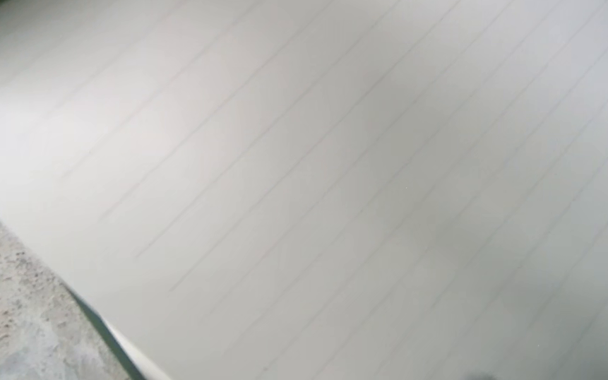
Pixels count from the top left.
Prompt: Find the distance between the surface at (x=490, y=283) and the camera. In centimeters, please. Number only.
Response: 11.3

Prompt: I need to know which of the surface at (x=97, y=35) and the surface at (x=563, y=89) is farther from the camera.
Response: surface at (x=563, y=89)

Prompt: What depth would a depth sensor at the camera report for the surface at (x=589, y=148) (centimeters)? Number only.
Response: 12.5

